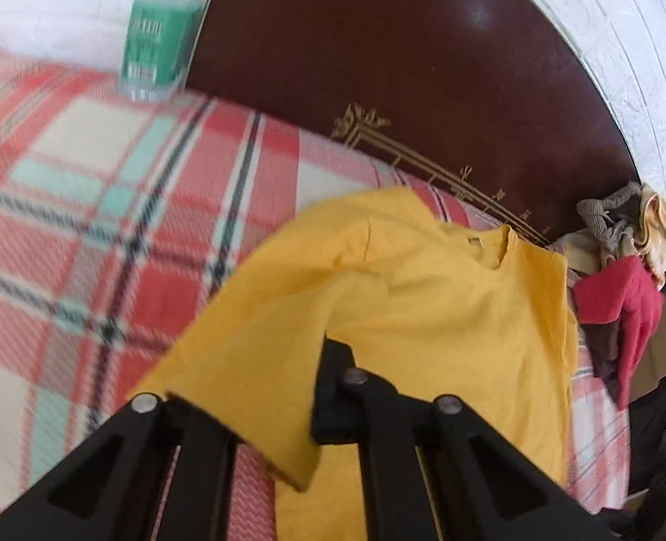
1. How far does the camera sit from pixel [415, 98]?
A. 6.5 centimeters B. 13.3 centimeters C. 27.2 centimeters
C.
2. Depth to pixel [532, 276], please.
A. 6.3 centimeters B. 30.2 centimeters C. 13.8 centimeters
B.
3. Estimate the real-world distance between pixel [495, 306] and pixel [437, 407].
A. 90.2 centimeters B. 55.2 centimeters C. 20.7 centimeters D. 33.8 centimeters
C.
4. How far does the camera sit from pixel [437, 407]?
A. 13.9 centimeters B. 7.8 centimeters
B.
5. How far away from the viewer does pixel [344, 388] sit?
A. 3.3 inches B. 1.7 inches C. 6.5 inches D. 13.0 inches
A.
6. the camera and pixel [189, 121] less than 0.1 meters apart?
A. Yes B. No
B.
